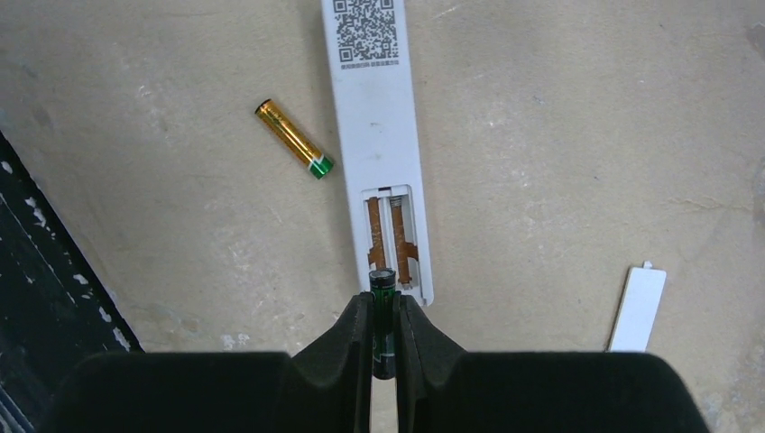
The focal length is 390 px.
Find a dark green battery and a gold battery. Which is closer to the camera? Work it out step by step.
Dark green battery: pixel (381, 275), depth ~ 14.0 cm
Gold battery: pixel (317, 162), depth ~ 18.4 cm
Depths: 14.0 < 18.4
Closer to the camera: dark green battery
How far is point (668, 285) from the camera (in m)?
0.235
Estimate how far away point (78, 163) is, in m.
0.178
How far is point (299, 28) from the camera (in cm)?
18.0
